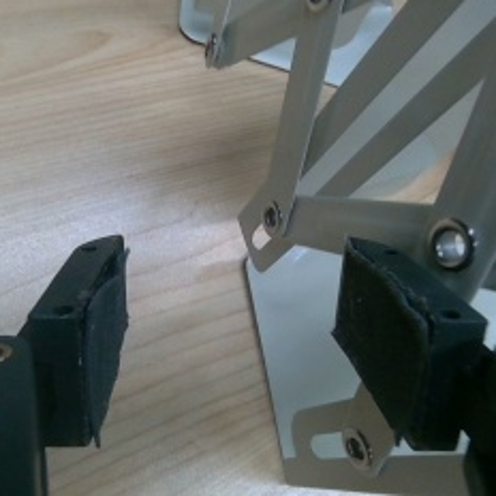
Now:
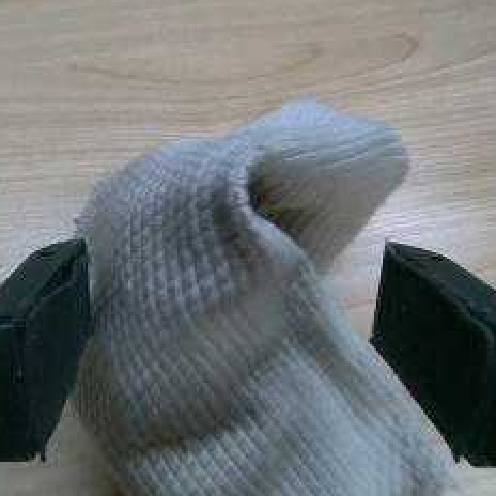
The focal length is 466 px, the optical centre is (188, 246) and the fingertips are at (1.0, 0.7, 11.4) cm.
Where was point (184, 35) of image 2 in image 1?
out of view
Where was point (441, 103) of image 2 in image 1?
[16, 111]
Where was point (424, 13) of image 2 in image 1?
[7, 19]
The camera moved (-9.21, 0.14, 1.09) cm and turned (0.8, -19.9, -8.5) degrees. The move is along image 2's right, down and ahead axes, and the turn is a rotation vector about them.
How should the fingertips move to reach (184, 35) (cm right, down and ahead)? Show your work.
In image 1: out of view, so can't triangulate
Depth by eye ~ 18.5 cm
Right of the camera = (x - centre x) * depth / focal length = (184 - 188) * 18.5 / 466 = -0.2 cm
Down from the camera = (y - centre y) * depth / focal length = (35 - 246) * 18.5 / 466 = -8.4 cm
From the fingertips = (right, down, depth) - fingertips = (-0.2, -8.4, 18.5) - (1.0, 0.7, 11.4) = (-1.2, -9.1, 7.1) cm
Would closing now pinch that exact spot? no
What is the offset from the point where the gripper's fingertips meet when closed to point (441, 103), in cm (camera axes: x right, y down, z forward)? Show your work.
In image 1: (16, 111)
Lens distortion: small
With the camera's turn undone = (16, 111) rotated by (-0.8, 19.9, 8.5) degrees = (205, 114)
Parallax in x = 205 - 441 = -236 px
Pixels from centre = 205 - 188 = 17 px
Depth = (focal length * move right - pixels from centre * move ahead) / parallax = (466 * (-9.21) - 17 * 1.09) / (-236) = (-4291.86 - 18.53) / (-236) = -4310.39 / (-236) = 18.3 cm
Right of the camera = (x - centre x) * depth / focal length = (441 - 188) * 18.3 / 466 = 9.9 cm
Down from the camera = (y - centre y) * depth / focal length = (103 - 246) * 18.3 / 466 = -5.6 cm
From the fingertips = (right, down, depth) - fingertips = (9.9, -5.6, 18.3) - (1.0, 0.7, 11.4) = (8.9, -6.3, 6.9) cm
Would closing now pinch that exact spot? no
